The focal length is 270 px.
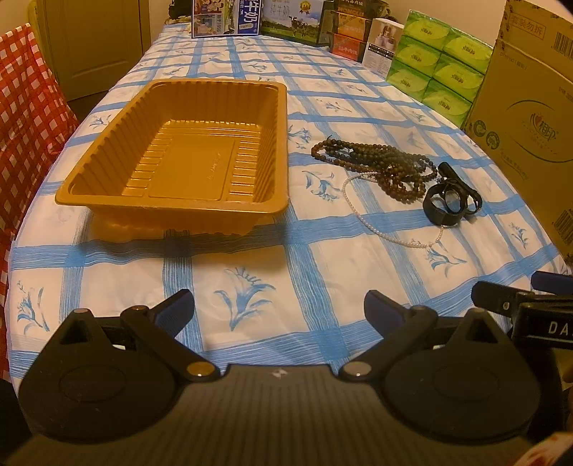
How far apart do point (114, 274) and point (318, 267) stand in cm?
18.6

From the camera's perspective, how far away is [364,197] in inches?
12.06

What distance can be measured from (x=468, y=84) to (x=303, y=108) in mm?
429

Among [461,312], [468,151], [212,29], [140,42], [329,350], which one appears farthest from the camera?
[140,42]

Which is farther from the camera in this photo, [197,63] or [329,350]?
[197,63]

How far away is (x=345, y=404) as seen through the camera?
0.046 metres

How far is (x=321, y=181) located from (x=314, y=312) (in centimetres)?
16.4

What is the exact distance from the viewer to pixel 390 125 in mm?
448

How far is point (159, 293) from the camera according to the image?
0.651ft

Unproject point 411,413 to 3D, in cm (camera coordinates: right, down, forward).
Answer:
(2.7, 3.9, 4.0)

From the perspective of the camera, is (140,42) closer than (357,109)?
No

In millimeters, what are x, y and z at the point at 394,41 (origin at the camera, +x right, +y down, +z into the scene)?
(333, -536, 583)

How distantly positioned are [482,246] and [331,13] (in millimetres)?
939

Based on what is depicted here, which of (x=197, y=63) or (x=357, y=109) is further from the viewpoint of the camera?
(x=197, y=63)

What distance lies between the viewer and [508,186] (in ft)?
1.191

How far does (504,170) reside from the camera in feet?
1.346

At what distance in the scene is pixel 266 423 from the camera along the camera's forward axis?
4.2 centimetres

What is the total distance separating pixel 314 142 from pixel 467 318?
0.335m

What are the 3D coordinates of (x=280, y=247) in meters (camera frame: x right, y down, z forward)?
(0.001, 0.019, 0.247)

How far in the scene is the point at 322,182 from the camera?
313 millimetres

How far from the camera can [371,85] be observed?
0.599 m

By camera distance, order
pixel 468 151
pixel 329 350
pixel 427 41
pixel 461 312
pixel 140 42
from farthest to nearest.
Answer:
pixel 140 42 → pixel 427 41 → pixel 468 151 → pixel 461 312 → pixel 329 350

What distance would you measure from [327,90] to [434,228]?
0.387 m
